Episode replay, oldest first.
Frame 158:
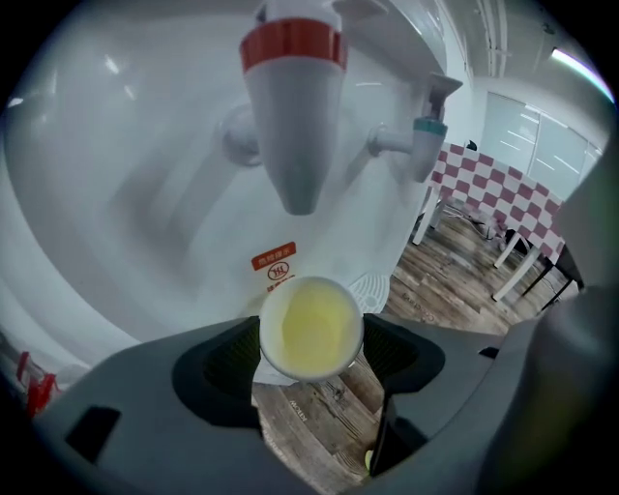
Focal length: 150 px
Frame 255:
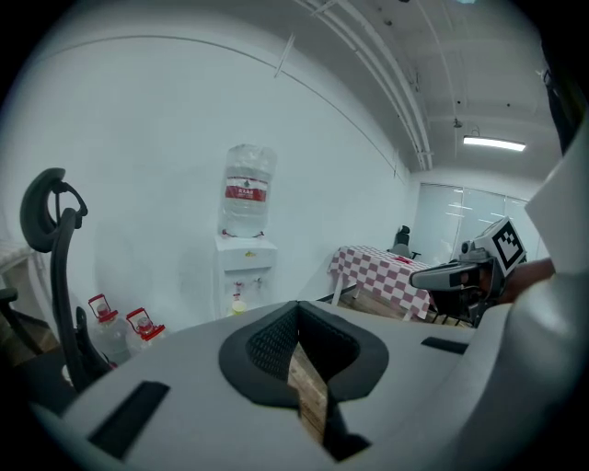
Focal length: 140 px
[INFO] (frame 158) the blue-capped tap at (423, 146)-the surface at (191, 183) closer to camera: The surface at (191, 183)
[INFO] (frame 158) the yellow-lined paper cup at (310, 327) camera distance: 9.4 centimetres
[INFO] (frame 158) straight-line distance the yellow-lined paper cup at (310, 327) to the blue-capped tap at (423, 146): 14.6 centimetres
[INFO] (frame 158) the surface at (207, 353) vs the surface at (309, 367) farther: The surface at (309, 367)
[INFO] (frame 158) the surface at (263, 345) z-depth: 7.7 centimetres
